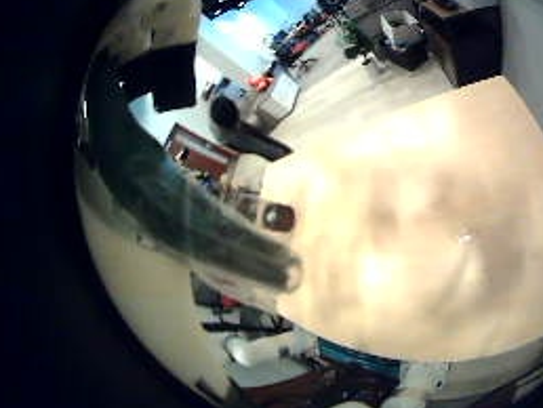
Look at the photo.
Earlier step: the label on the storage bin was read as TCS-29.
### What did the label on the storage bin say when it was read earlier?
TCS-29

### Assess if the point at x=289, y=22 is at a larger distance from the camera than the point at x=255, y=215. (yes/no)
yes

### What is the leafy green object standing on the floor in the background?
It is a plant.

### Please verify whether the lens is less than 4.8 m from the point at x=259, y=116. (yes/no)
yes

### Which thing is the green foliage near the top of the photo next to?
It is next to a dark chair.

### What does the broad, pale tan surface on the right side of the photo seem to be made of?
Light-coloured wood

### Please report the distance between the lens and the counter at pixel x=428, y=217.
0.240 m

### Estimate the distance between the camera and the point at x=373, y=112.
1.116 m

